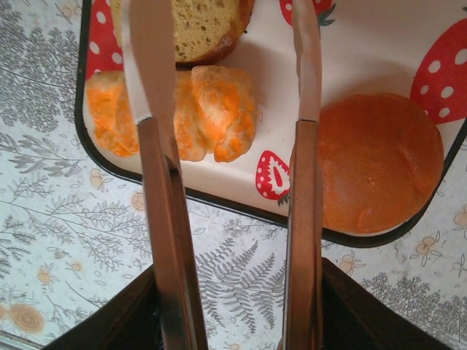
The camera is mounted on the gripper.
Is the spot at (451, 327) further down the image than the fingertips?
Yes.

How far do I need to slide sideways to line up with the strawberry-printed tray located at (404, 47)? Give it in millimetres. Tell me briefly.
108mm to the right, approximately.

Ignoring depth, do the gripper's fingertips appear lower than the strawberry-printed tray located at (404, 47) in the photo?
Yes.

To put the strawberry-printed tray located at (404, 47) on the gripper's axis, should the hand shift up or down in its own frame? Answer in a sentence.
It's up.

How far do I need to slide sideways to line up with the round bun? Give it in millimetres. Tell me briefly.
80mm to the right, approximately.

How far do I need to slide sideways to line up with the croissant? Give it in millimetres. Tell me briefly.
13mm to the left, approximately.

